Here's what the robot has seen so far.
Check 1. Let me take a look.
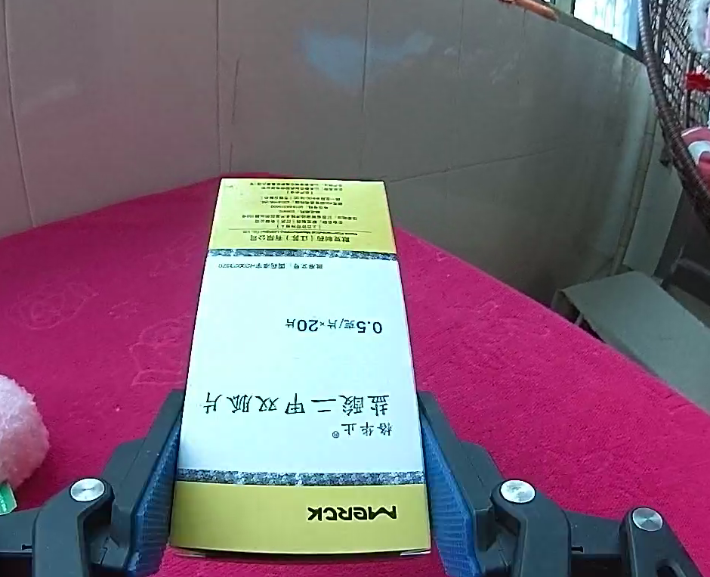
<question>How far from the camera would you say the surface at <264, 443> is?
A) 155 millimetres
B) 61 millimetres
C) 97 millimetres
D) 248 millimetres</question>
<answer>C</answer>
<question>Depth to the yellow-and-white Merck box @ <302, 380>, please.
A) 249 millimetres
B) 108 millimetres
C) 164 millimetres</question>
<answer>B</answer>
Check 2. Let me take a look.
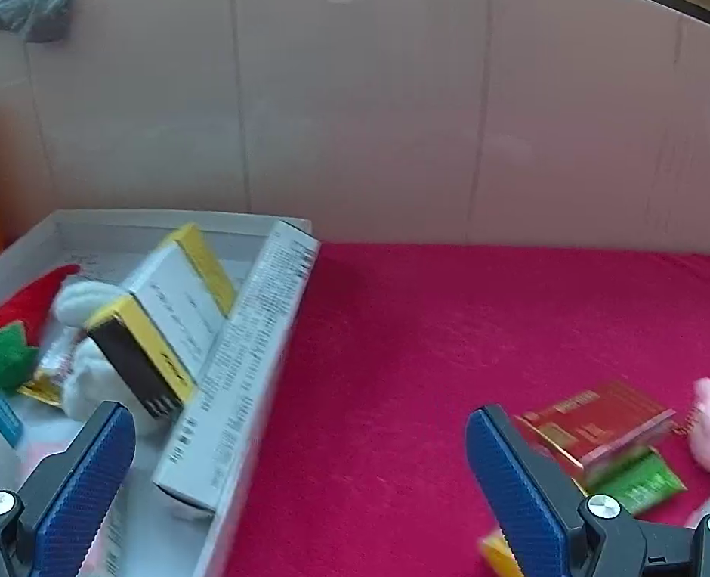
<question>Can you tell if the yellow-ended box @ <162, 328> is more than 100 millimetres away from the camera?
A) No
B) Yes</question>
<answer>B</answer>
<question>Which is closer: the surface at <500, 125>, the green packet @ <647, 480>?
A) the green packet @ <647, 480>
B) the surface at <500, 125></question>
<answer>A</answer>
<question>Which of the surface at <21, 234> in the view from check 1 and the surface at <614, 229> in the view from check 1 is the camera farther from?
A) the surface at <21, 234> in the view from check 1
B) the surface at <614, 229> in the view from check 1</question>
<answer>B</answer>
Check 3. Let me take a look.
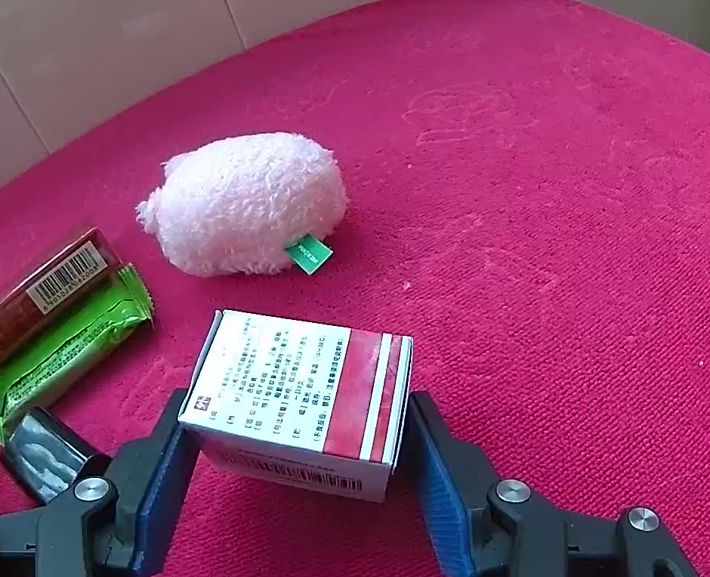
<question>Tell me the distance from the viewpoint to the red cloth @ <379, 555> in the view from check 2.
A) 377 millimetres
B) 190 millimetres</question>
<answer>B</answer>
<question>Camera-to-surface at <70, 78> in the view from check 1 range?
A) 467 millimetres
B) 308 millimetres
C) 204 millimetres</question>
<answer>B</answer>
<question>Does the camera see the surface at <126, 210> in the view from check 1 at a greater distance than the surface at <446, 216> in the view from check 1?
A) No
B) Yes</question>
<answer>A</answer>
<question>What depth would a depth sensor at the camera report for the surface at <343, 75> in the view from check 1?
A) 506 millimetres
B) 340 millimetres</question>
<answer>A</answer>
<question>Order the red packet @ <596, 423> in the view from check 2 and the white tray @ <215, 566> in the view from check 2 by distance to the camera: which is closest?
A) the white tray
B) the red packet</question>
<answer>A</answer>
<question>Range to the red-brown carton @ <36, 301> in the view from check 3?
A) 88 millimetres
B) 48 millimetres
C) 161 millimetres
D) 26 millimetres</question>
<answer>C</answer>
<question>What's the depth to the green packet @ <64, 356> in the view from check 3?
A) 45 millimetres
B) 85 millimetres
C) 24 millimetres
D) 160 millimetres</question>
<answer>D</answer>
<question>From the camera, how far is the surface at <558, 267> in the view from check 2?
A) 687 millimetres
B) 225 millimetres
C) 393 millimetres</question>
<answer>C</answer>
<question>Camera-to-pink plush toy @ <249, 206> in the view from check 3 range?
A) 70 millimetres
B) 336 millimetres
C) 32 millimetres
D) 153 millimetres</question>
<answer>D</answer>
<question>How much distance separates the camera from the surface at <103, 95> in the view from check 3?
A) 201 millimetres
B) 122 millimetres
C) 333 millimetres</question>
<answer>C</answer>
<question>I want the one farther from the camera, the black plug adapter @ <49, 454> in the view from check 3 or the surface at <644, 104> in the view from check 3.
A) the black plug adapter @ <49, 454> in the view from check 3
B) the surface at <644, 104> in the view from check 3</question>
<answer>B</answer>
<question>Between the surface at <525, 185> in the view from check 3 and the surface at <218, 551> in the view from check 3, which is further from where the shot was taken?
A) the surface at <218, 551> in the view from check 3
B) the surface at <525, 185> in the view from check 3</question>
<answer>B</answer>
